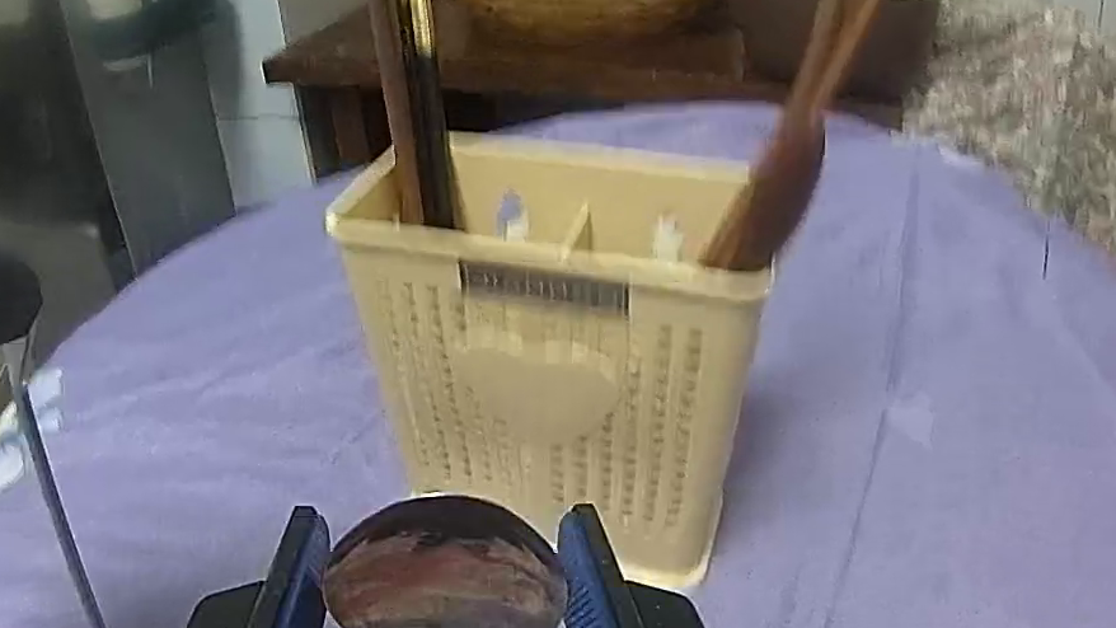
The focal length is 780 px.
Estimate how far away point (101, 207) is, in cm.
101.3
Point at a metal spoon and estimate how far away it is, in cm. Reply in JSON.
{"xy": [444, 585], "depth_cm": 10.2}
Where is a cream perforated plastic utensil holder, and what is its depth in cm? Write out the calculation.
Position in the image: (557, 366)
Endpoints: (354, 298), (744, 384)
Span in the image = sqrt((744 - 354)**2 + (384 - 298)**2) = 399 px
Real span ~ 13.2 cm
Distance from the camera = focal length * real span / span in the image = 780 * 13.2 / 399 = 25.8 cm
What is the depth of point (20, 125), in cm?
96.3
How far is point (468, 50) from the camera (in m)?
0.91
